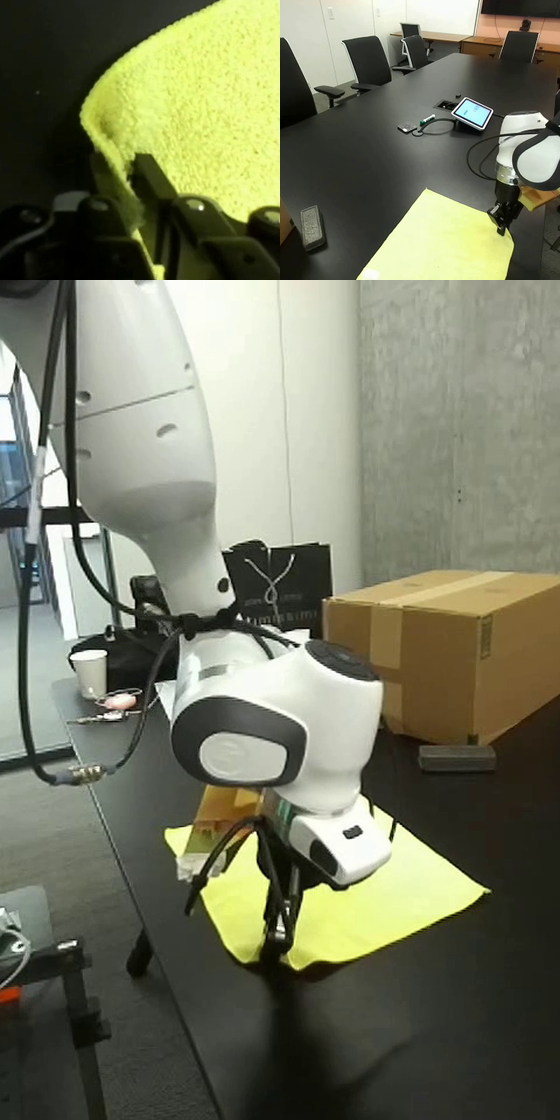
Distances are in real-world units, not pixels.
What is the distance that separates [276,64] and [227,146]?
1.42 inches

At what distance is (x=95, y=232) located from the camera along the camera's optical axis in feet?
0.369

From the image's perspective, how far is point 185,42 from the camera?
183 mm

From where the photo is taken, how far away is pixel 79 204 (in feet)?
0.424

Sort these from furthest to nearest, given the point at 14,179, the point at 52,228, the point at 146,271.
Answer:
1. the point at 14,179
2. the point at 52,228
3. the point at 146,271

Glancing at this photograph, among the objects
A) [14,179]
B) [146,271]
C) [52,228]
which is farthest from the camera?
[14,179]

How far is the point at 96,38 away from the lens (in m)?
0.176

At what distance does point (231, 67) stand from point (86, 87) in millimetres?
55

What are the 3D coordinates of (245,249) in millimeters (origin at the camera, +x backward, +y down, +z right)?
(-108, 23, 21)

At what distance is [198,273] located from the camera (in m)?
0.116

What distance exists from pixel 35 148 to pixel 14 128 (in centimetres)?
1.1

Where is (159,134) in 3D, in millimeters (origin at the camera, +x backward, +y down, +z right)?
(-182, -2, 7)

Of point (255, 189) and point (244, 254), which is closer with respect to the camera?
point (244, 254)

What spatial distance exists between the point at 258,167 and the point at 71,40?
0.282 feet

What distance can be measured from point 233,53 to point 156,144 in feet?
0.146

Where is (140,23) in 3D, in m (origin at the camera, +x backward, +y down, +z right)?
(-0.181, -0.044, 0.000)

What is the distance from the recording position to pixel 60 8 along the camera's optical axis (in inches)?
6.70

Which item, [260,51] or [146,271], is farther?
[260,51]

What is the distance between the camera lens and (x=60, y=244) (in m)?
0.119

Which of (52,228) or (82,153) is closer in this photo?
(52,228)

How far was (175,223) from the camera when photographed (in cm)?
13.4

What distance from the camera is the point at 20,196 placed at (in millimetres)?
175

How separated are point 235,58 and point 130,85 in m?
0.041
